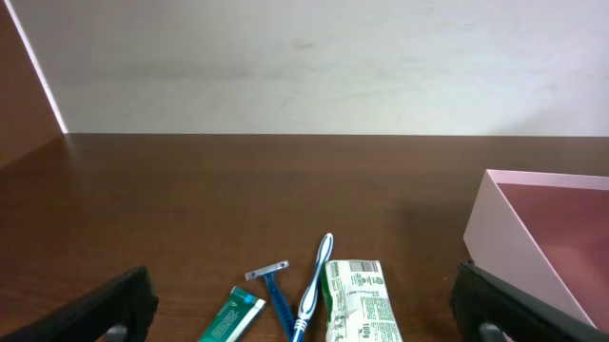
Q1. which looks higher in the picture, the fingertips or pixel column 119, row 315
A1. the fingertips

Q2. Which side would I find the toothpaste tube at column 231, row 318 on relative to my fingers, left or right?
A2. left

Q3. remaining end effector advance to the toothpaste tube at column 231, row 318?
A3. around 10.9 centimeters

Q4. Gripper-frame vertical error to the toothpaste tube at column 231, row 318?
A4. down: 15.6 centimeters

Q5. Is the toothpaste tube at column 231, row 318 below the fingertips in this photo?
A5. yes

